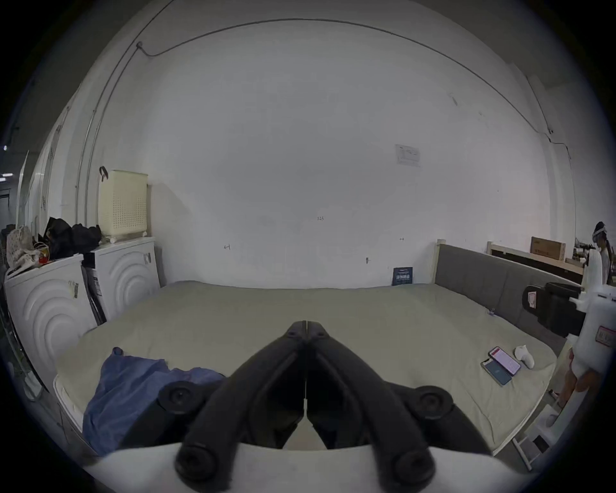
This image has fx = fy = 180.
does the camera sit more than 53 cm from pixel (374, 258)
Yes or no?
=> yes
Pixel (358, 233) closer than 52 cm to the lens? Yes or no?
=> no
Distance of pixel (438, 232) from the lens?
=> approx. 122.4 cm
Could you estimate how far pixel (352, 197) is from the camera?
=> approx. 116.1 cm
closer one? pixel (226, 193) / pixel (204, 349)
=> pixel (204, 349)
